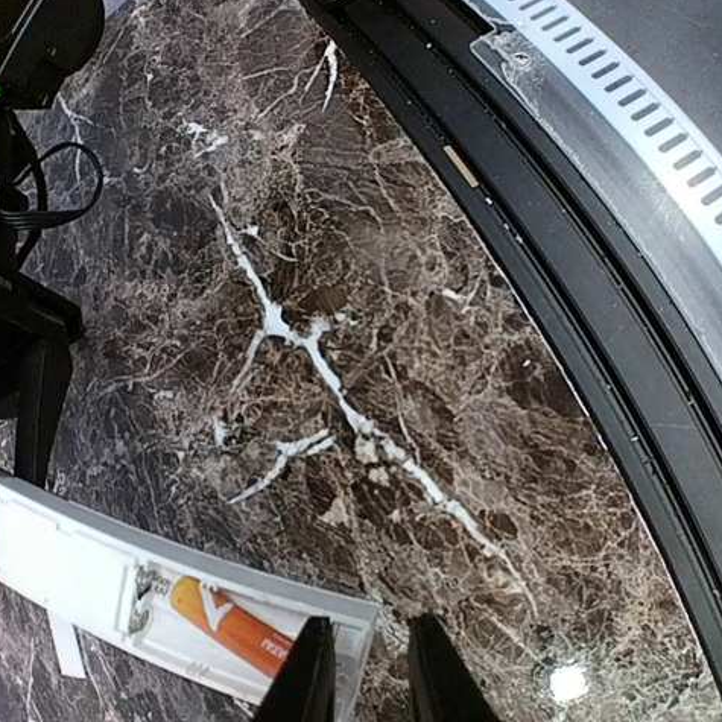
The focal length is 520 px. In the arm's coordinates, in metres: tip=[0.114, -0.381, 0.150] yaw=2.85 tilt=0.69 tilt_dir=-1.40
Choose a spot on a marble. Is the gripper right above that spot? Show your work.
Marble: at (319, 395)
Where the gripper would land: (372, 635)
Gap right in the image ≈ -0.075 m
Gap up in the image ≈ 0.067 m
Image right, in the arm's axes = (cos(yaw), sin(yaw)) = (cos(2.85), sin(2.85)) = (-0.958, 0.287)
Image up, in the arm's axes = (-sin(yaw), cos(yaw)) = (-0.287, -0.958)
Move = gap right × image right + gap up × image up = -0.075 × (-0.958, 0.287) + 0.067 × (-0.287, -0.958) = (0.053, -0.086) m
Target = tip + move = (0.114, -0.381) + (0.053, -0.086) = (0.167, -0.467) m
Length of the move = √(0.053² + (-0.086)²) = 0.101 m
Lined up (within 0.02 m)? 0.101 ≥ 0.02, so no
